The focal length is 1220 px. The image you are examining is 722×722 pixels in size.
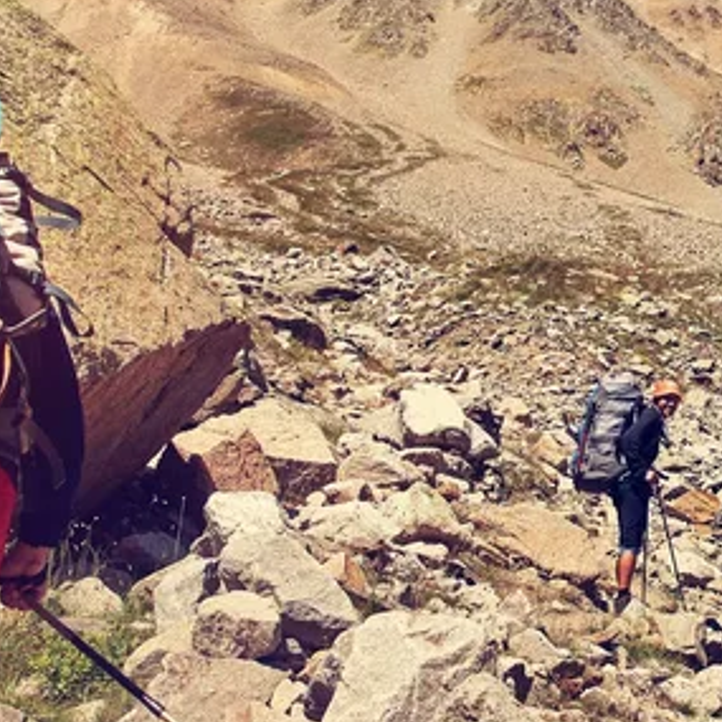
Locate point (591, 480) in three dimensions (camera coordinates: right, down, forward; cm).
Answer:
(211, 109, 1115)

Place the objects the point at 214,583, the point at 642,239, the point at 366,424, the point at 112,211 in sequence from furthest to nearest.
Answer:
the point at 642,239
the point at 366,424
the point at 112,211
the point at 214,583

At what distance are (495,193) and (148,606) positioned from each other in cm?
5858

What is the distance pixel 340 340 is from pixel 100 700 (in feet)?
46.6

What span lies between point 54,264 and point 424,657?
3703mm

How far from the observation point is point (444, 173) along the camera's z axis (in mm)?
70384

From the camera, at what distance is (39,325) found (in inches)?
130

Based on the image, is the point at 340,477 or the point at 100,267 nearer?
the point at 100,267

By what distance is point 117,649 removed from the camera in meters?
6.36

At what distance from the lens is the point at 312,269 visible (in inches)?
1083

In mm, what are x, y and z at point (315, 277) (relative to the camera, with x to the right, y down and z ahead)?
(-984, -1809, 26167)

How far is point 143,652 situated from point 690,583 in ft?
22.8

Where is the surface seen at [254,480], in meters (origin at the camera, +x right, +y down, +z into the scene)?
(-0.79, 0.88, 9.06)

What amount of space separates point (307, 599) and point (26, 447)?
3.09 metres

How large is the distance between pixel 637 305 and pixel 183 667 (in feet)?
75.6

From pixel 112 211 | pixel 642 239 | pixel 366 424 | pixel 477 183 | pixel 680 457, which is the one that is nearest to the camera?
pixel 112 211

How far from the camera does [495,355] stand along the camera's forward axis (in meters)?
21.7

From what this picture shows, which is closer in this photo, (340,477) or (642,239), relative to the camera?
(340,477)

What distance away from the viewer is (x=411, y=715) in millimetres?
4686

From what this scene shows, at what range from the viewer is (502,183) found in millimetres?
68979

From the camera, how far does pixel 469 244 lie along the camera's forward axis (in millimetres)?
39981

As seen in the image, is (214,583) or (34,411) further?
(214,583)

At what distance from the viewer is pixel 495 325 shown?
23.5 meters
